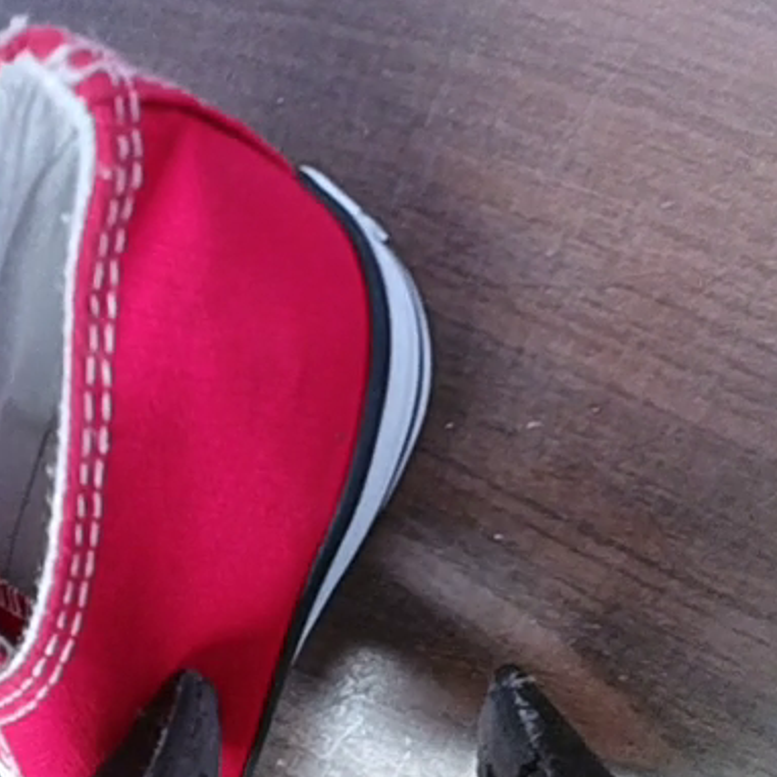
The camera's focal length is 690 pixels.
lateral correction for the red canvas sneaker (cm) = left 1.7
